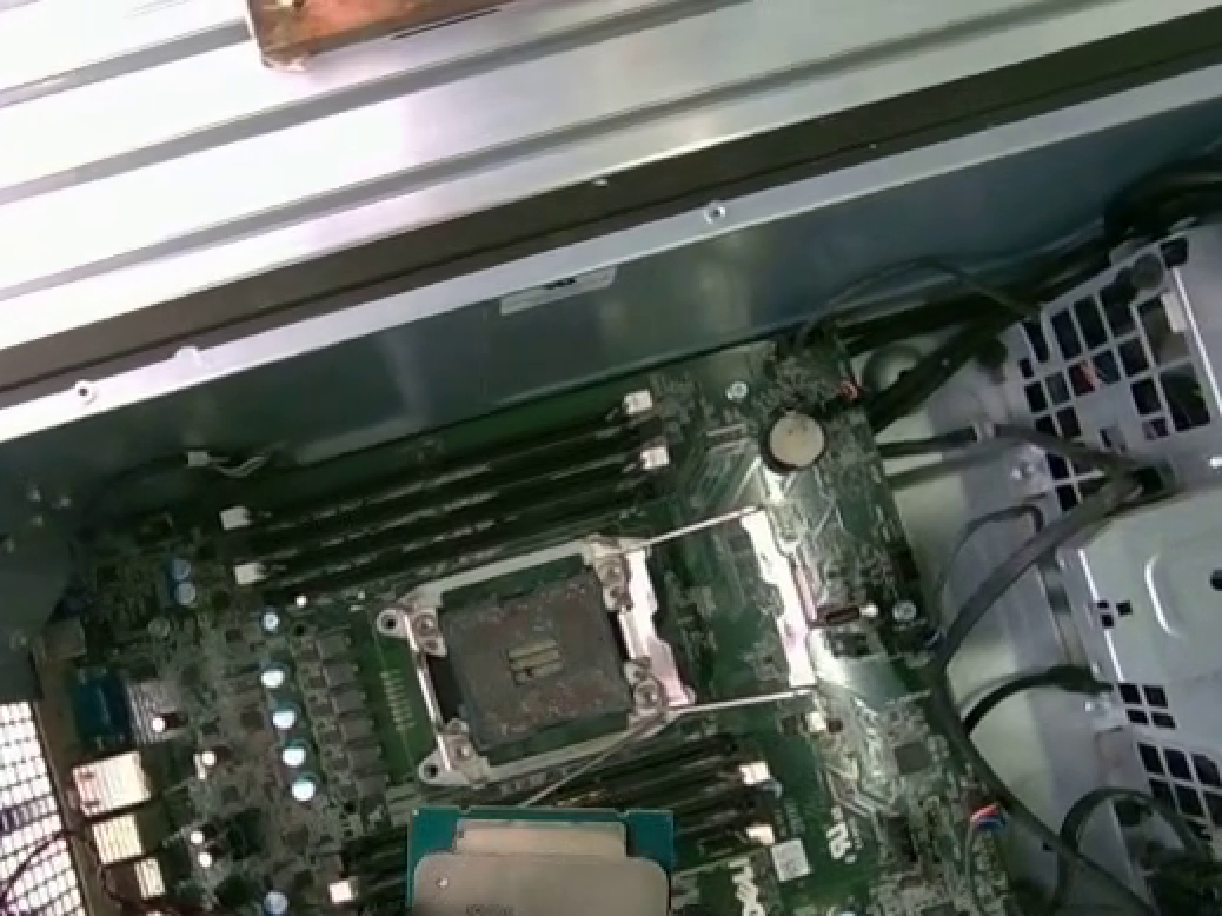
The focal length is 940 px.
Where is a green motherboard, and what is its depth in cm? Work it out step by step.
Pixel: (627, 594)
Endpoints: (107, 859), (919, 680)
Size in the image = sqrt((919 - 107)**2 + (859 - 680)**2) = 831 px
True size ~ 29.1 cm
Depth = focal length * true size / size in the image = 940 * 29.1 / 831 = 32.9 cm
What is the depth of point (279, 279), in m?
0.192
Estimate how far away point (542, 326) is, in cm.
26.3
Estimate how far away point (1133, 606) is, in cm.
25.8
